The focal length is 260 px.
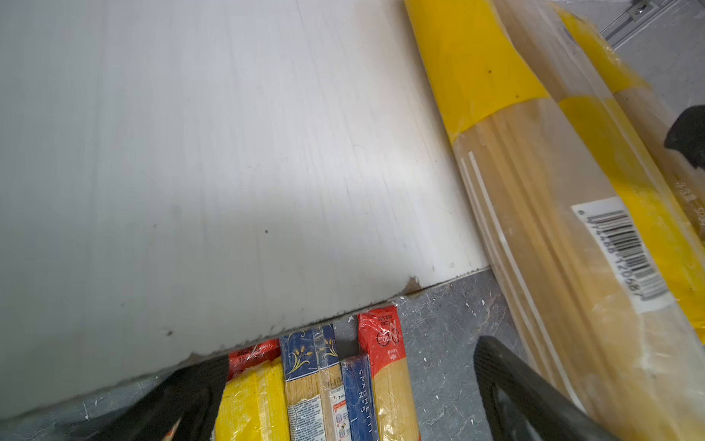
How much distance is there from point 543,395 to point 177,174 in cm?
12.0

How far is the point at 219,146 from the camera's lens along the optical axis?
91mm

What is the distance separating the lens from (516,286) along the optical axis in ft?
0.360

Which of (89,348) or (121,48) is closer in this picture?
(89,348)

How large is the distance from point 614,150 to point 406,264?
168 millimetres

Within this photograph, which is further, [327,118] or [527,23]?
[527,23]

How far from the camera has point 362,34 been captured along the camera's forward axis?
0.484 feet

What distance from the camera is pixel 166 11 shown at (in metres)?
0.101

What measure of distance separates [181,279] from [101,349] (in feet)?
0.069

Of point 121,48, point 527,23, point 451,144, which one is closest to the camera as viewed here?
point 121,48

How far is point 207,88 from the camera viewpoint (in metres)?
0.096

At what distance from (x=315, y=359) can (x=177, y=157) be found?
315 millimetres

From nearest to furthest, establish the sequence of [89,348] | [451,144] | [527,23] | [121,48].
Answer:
[89,348] → [121,48] → [451,144] → [527,23]

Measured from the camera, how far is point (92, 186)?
7.3cm

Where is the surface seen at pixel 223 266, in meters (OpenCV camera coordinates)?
(-0.040, 0.013, 0.079)

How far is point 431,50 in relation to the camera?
0.141 m

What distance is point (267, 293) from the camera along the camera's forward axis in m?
0.082

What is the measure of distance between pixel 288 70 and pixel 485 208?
10.9 cm

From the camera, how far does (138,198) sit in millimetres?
76

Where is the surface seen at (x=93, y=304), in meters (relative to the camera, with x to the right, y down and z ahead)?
(-0.065, 0.020, 0.065)

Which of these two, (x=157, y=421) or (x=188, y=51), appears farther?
(x=188, y=51)

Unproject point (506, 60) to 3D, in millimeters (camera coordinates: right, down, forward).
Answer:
(76, -74, 123)

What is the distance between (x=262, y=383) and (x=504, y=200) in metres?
0.327
